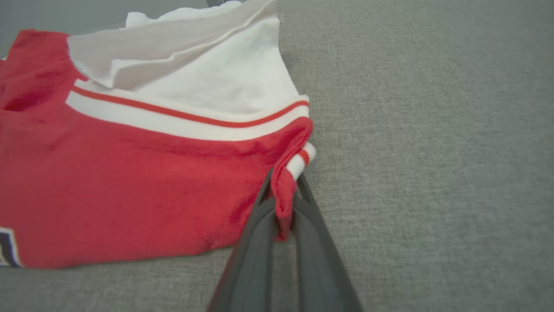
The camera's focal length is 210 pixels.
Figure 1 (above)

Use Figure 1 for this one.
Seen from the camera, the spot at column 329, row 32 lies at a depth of 7 inches.
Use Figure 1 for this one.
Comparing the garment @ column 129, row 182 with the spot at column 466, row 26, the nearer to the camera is the garment @ column 129, row 182.
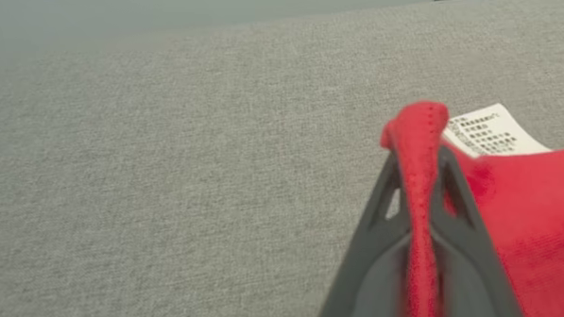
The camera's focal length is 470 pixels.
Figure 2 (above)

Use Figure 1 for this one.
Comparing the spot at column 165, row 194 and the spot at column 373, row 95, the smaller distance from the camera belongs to the spot at column 165, row 194.
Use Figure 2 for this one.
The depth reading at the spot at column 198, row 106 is 11 inches.
